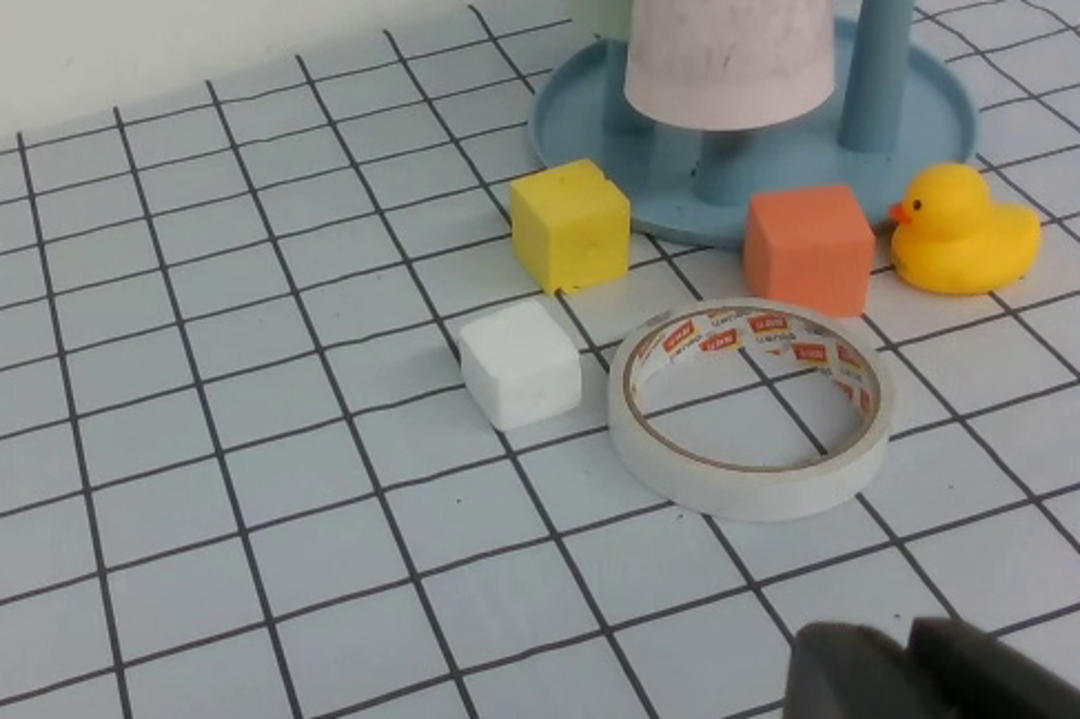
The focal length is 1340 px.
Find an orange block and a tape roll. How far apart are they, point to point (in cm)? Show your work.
Orange block: at (806, 236), depth ≈ 47.7 cm
Tape roll: at (732, 491), depth ≈ 42.1 cm
Offset in the image plane ≈ 9.4 cm
Depth offset = 47.7 - 42.1 = 5.6 cm
Distance = sqrt(offset in the image plane^2 + depth offset^2) = sqrt(9.4^2 + 5.6^2) = 10.9 cm
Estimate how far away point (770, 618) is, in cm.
39.7
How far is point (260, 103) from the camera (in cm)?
64.8
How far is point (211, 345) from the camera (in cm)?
51.4
